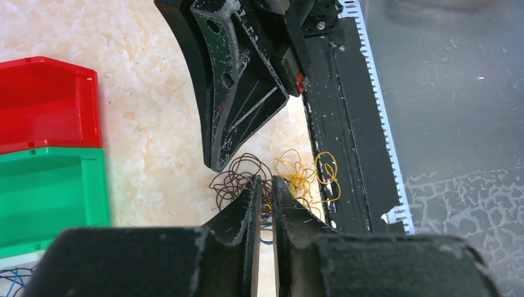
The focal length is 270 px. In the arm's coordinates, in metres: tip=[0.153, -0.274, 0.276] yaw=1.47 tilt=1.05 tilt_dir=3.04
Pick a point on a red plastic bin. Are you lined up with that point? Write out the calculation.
Red plastic bin: pixel (49, 116)
Going straight down, the gripper lands at: (266, 192)
Gap right in the image ~ -0.335 m
Gap up in the image ~ 0.115 m
Image right, in the arm's axes = (cos(yaw), sin(yaw)) = (cos(1.47), sin(1.47)) = (0.101, 0.995)
Image up, in the arm's axes = (-sin(yaw), cos(yaw)) = (-0.995, 0.101)
Move = gap right * image right + gap up * image up = -0.335 * (0.101, 0.995) + 0.115 * (-0.995, 0.101) = (-0.148, -0.322) m
Goal = tip + move = (0.153, -0.274) + (-0.148, -0.322) = (0.005, -0.596) m
Length of the move = sqrt((-0.148)**2 + (-0.322)**2) = 0.354 m
Lined up (within 0.02 m)? 0.354 >= 0.02, so no
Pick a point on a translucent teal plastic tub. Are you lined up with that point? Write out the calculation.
Translucent teal plastic tub: pixel (53, 188)
Going straight down, the gripper lands at: (266, 192)
Gap right in the image ~ -0.315 m
Gap up in the image ~ 0.004 m
Image right, in the arm's axes = (cos(yaw), sin(yaw)) = (cos(1.47), sin(1.47)) = (0.101, 0.995)
Image up, in the arm's axes = (-sin(yaw), cos(yaw)) = (-0.995, 0.101)
Move = gap right * image right + gap up * image up = -0.315 * (0.101, 0.995) + 0.004 * (-0.995, 0.101) = (-0.036, -0.313) m
Goal = tip + move = (0.153, -0.274) + (-0.036, -0.313) = (0.117, -0.587) m
Length of the move = sqrt((-0.036)**2 + (-0.313)**2) = 0.315 m
Lined up (within 0.02 m)? 0.315 >= 0.02, so no
